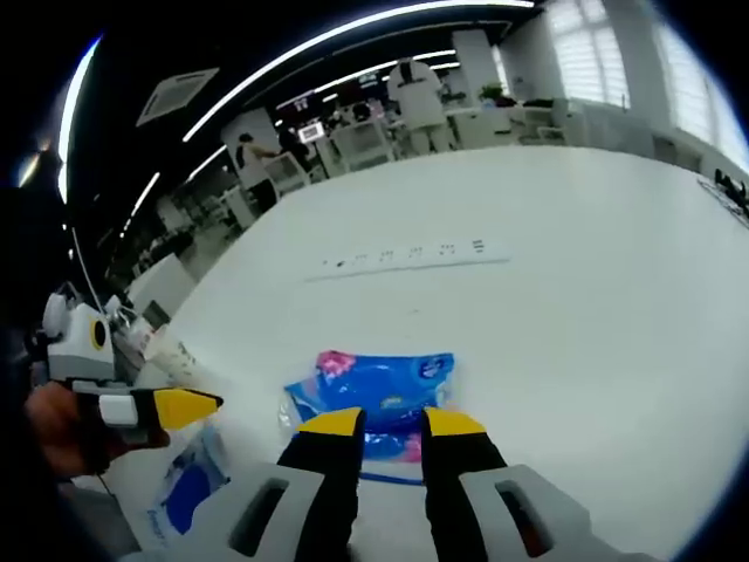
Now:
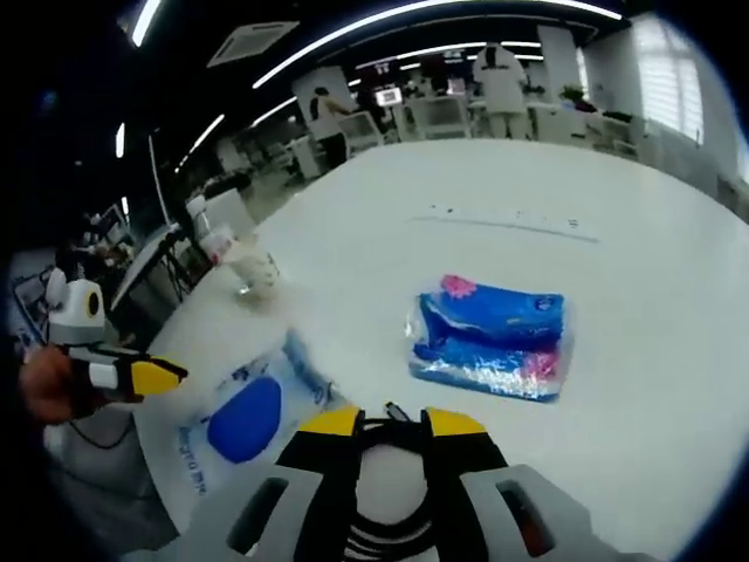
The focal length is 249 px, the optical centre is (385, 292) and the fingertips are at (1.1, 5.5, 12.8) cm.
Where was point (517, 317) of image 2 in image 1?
[396, 396]
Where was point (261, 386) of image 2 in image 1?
[194, 472]
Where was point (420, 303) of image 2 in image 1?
[291, 396]
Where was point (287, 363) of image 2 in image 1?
[205, 455]
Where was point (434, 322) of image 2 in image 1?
[306, 414]
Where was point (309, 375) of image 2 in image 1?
[219, 469]
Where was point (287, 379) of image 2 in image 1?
[208, 469]
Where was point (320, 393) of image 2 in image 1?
[228, 484]
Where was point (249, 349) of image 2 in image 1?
[181, 439]
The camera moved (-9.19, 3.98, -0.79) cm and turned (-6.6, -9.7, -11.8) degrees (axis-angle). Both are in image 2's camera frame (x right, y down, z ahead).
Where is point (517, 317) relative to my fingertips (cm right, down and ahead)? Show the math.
Same point in image 1: (396, 396)
Lens distortion: too large to triangulate
Depth ≈ 20.2 cm
Right of the camera ≈ 12.0 cm
Down from the camera ≈ 2.3 cm
Offset = (right, down, depth) - fingertips = (12.0, 2.3, 20.2) - (1.1, 5.5, 12.8) = (10.9, -3.2, 7.4) cm
Would closing now pinch that exact spot? no
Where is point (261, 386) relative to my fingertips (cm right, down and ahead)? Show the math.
Same point in image 1: (194, 472)
Lens distortion: too large to triangulate
Depth ≈ 21.7 cm
Right of the camera ≈ -12.6 cm
Down from the camera ≈ 9.6 cm
Offset = (right, down, depth) - fingertips = (-12.6, 9.6, 21.7) - (1.1, 5.5, 12.8) = (-13.7, 4.1, 8.9) cm
Would closing now pinch that exact spot? no
